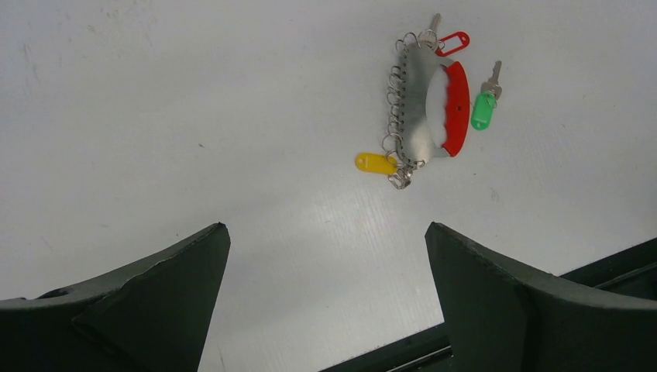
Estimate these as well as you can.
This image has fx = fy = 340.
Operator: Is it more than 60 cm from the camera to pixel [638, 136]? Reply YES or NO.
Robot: NO
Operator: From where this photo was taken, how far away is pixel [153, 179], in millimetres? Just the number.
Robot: 373
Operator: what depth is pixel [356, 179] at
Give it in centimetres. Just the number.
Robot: 39.0
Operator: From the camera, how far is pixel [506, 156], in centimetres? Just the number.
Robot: 40.8
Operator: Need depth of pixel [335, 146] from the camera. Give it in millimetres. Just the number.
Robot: 393
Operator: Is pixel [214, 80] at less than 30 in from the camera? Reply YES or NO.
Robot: YES
